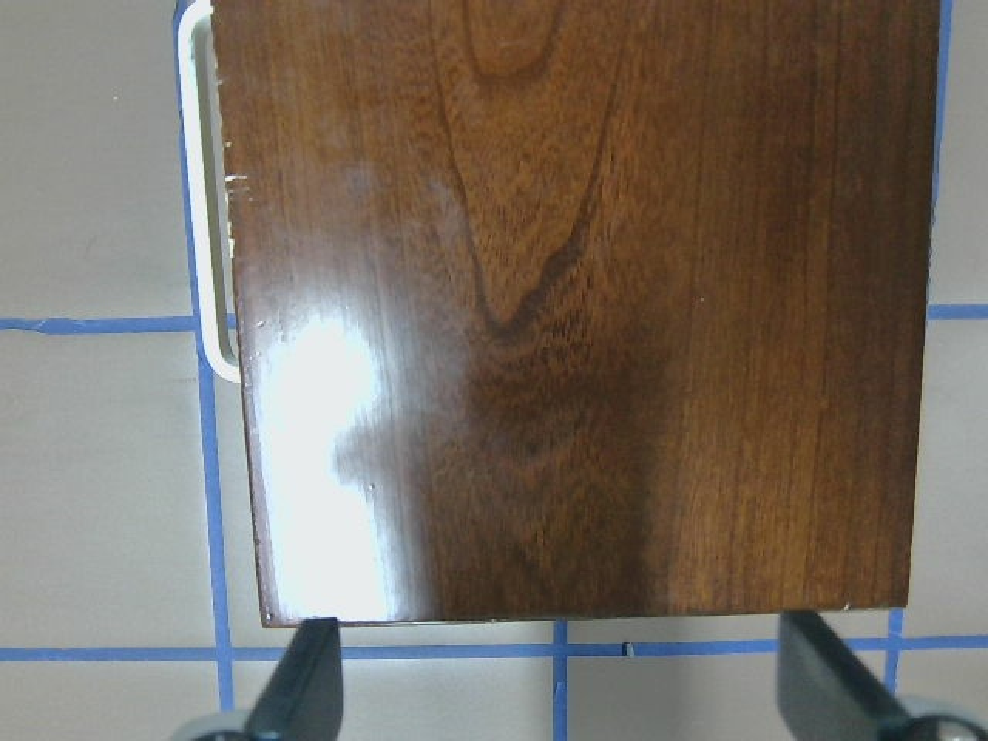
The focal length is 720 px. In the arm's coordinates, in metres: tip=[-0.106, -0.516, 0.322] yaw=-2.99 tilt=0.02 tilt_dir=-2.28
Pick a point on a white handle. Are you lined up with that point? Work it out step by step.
White handle: at (193, 23)
Spot straight below the gripper: (528, 489)
Error right in the image ≈ -0.136 m
Error up in the image ≈ 0.193 m
Image right, in the arm's axes = (cos(yaw), sin(yaw)) = (cos(-2.99), sin(-2.99)) = (-0.989, -0.151)
Image up, in the arm's axes = (-sin(yaw), cos(yaw)) = (0.151, -0.989)
Move = error right × image right + error up × image up = -0.136 × (-0.989, -0.151) + 0.193 × (0.151, -0.989) = (0.164, -0.170) m
New position = tip + move = (-0.106, -0.516) + (0.164, -0.170) = (0.058, -0.686) m
Length of the move = √(0.164² + (-0.170)²) = 0.236 m
Lined up (within 0.02 m)? 0.236 ≥ 0.02, so no
